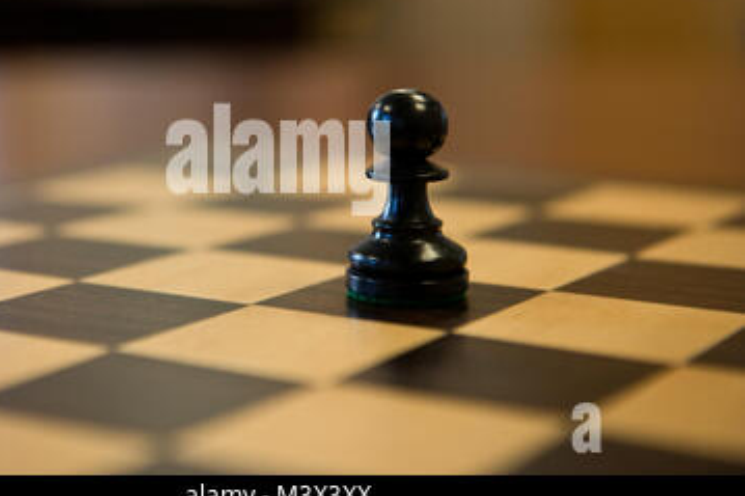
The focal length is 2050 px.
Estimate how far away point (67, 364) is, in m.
0.421
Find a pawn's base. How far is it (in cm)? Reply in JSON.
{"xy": [409, 289], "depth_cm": 46.6}
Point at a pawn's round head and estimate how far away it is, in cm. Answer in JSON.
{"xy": [409, 121], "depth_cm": 47.0}
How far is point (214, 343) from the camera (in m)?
0.437
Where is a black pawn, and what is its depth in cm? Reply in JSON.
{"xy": [407, 214], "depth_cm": 48.1}
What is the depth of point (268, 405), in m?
0.394
